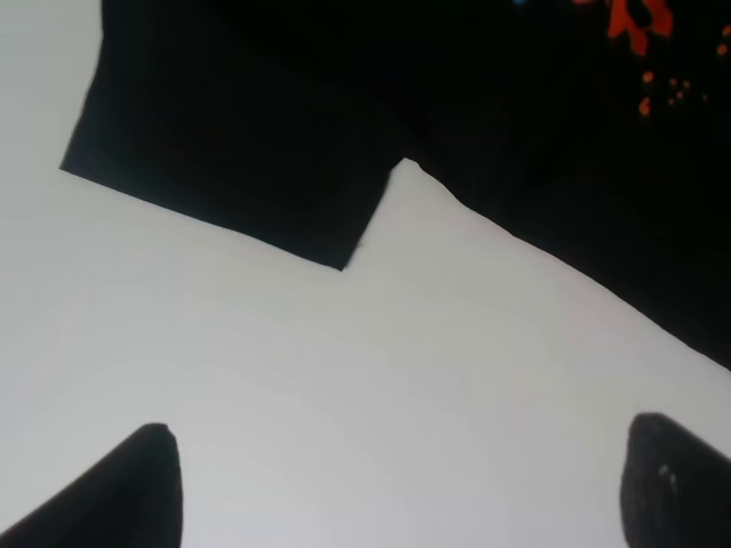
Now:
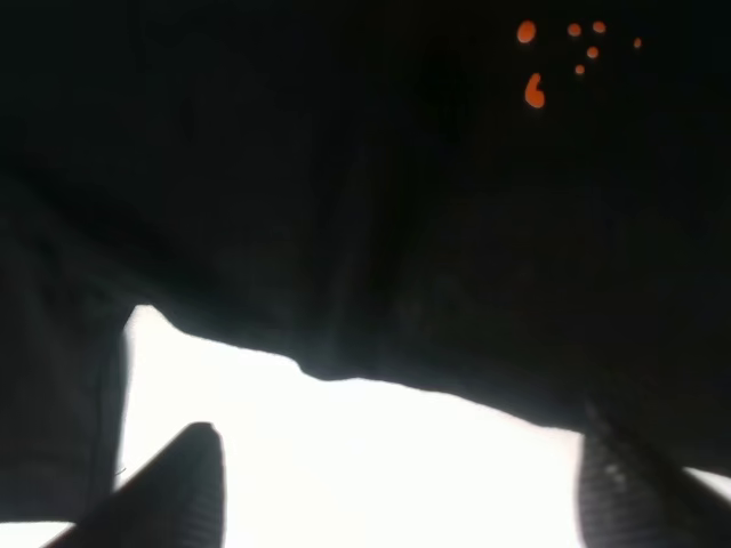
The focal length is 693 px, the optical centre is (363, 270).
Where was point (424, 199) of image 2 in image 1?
[568, 141]
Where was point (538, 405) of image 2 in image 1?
[599, 274]
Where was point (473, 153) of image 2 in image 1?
[602, 124]
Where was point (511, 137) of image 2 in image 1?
[624, 122]
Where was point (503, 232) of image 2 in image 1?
[606, 170]
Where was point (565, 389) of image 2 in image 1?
[617, 269]
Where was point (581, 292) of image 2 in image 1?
[641, 215]
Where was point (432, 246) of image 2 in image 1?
[565, 167]
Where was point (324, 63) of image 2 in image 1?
[538, 59]
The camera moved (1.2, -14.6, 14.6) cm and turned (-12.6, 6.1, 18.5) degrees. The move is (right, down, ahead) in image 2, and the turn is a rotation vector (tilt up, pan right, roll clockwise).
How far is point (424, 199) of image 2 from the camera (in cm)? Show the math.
Match in image 1: (568, 141)
Lens distortion: small
With the camera's turn undone = (568, 141) rotated by (12.6, -6.1, -18.5) degrees = (424, -70)
Parallax in y = -70 - 199 = -269 px
Pixels from centre = -70 - 270 = -340 px
Depth = (focal length * move down - pixels from centre * move ahead) / parallax = (693 * (-14.6) - (-340) * 14.6) / (-269) = (-10117.8 - (-4964)) / (-269) = -5153.8 / (-269) = 19.2 cm
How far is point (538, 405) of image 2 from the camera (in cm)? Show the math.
Match in image 1: (599, 274)
Lens distortion: small
With the camera's turn undone = (599, 274) rotated by (12.6, -6.1, -18.5) degrees = (491, 59)
Parallax in y = 59 - 405 = -346 px
Pixels from centre = 59 - 270 = -211 px
Depth = (focal length * move down - pixels from centre * move ahead) / parallax = (693 * (-14.6) - (-211) * 14.6) / (-346) = (-10117.8 - (-3080.6)) / (-346) = -7037.2 / (-346) = 20.3 cm
